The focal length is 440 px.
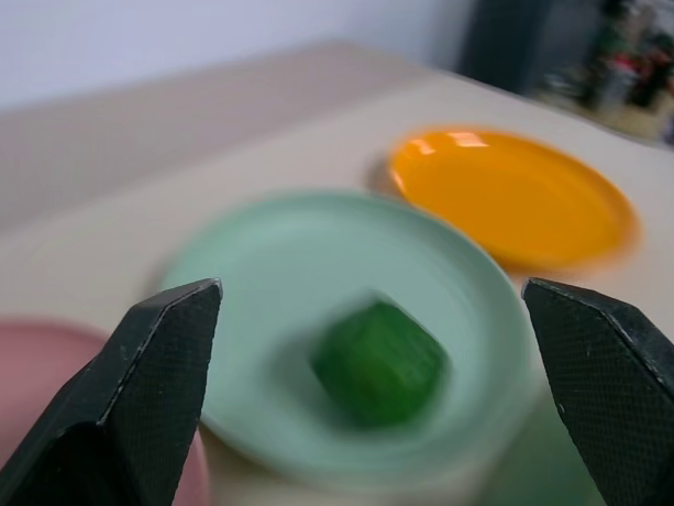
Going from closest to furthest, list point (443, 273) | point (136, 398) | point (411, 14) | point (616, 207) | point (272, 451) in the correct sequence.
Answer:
point (136, 398)
point (272, 451)
point (443, 273)
point (616, 207)
point (411, 14)

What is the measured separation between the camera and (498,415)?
199 millimetres

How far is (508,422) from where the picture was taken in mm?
204

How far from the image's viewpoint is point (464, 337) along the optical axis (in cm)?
23.8

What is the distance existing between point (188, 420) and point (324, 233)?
8.59 inches

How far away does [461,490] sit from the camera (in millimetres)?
180

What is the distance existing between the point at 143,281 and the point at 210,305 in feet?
0.567

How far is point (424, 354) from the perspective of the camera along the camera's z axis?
0.601ft

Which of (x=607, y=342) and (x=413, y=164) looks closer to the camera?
(x=607, y=342)

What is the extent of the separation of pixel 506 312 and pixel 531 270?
64 millimetres

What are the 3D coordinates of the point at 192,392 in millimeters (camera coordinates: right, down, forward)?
(-28, 27, 83)

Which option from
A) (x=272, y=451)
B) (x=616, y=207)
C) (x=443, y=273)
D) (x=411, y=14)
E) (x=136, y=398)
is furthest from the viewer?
(x=411, y=14)

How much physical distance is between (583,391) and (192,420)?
0.241 feet

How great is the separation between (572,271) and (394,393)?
7.46 inches

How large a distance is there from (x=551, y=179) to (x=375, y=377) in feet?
1.040

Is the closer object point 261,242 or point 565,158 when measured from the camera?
point 261,242

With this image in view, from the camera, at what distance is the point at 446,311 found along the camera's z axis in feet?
0.827

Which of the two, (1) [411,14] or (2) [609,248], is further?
(1) [411,14]

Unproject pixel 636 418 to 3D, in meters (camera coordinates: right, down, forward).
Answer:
(0.046, 0.025, 0.066)

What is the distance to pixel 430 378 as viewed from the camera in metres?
0.181

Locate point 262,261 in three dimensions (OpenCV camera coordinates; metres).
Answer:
(-0.046, 0.005, 0.265)

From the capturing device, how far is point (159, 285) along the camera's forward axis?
0.244m

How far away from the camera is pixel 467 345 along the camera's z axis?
0.764 ft
